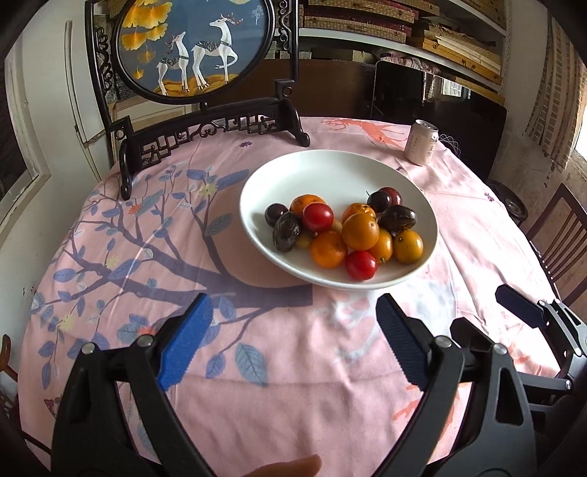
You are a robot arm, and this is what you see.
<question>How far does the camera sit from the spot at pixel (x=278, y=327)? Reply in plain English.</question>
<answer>That's 20 centimeters.</answer>
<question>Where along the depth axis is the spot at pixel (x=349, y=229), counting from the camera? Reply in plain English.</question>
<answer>Around 21 centimeters.</answer>
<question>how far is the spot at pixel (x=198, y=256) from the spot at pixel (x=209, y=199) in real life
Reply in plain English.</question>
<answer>The distance is about 10 centimeters.</answer>
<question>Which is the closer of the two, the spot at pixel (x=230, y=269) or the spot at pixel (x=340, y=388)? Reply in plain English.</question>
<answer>That would be the spot at pixel (x=340, y=388).</answer>
